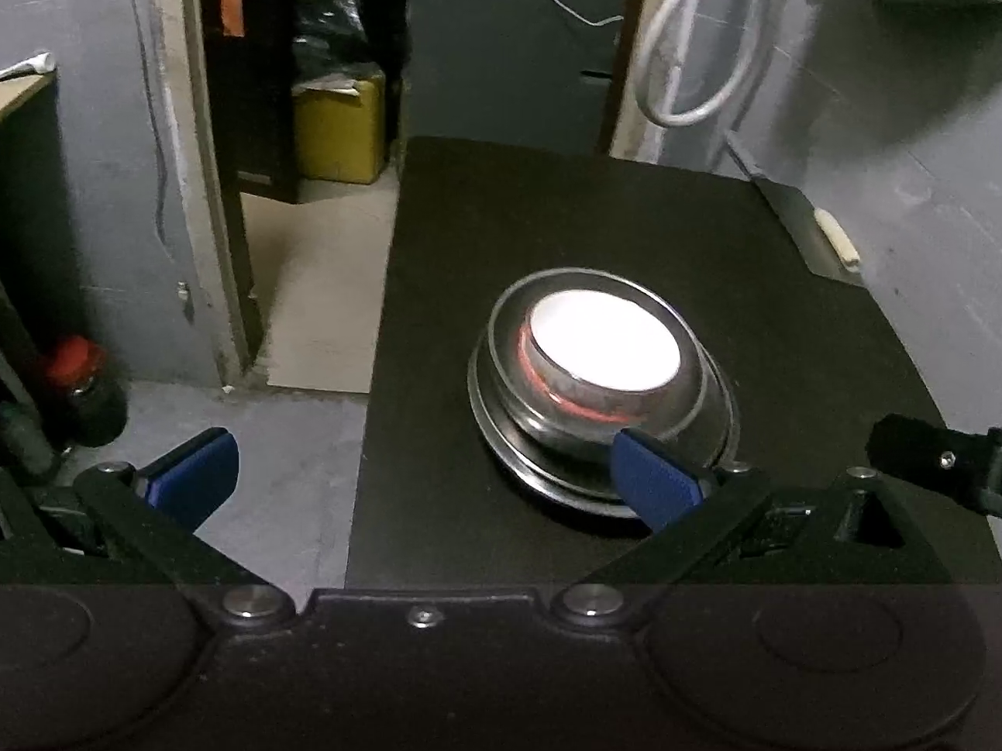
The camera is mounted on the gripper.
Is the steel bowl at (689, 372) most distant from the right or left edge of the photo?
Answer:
left
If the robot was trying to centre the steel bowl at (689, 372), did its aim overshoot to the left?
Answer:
yes
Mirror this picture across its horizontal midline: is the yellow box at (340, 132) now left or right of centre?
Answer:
left
